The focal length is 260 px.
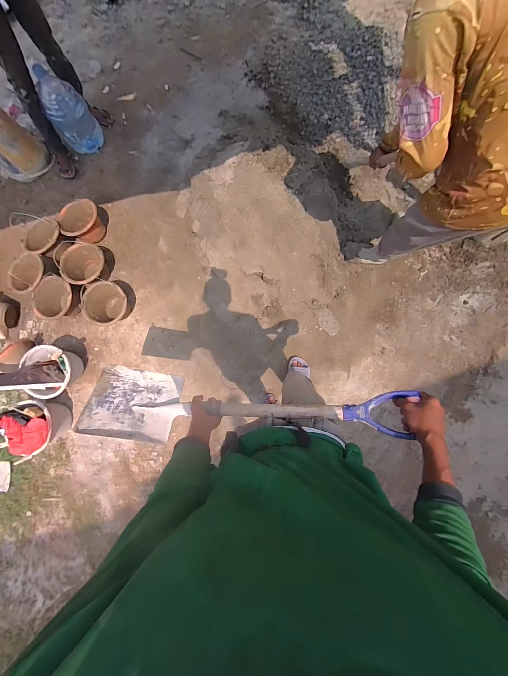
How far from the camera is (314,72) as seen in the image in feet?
5.29

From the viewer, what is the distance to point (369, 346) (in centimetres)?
150.6

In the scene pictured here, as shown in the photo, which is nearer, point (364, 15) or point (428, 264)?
point (428, 264)

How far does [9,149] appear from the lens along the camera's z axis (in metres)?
1.57

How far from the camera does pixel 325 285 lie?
155.7 centimetres

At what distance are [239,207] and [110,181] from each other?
3.343 ft

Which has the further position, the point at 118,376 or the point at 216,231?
the point at 216,231

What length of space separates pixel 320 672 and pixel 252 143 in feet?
6.17

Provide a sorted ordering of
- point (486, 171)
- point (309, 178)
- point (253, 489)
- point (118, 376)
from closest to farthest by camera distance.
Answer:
point (253, 489)
point (486, 171)
point (118, 376)
point (309, 178)

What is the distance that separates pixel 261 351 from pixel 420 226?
984mm

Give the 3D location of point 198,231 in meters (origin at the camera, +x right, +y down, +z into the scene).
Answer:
(-0.343, -0.658, 1.609)

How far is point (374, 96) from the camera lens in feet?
5.04

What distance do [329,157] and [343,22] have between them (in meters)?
0.97

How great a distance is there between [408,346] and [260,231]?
1.06 m

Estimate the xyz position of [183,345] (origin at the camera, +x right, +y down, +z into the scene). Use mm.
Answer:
(-439, 48, 1619)

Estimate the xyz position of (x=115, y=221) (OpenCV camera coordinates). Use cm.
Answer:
(-92.5, -77.7, 173.7)

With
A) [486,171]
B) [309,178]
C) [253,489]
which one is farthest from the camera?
[309,178]

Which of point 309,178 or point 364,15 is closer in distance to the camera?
point 309,178

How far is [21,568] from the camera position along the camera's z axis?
145.6 cm

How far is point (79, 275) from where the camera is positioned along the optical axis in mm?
1599

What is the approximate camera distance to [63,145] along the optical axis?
1.69m

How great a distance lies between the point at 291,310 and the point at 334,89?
4.431 feet

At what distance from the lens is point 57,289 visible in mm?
1541
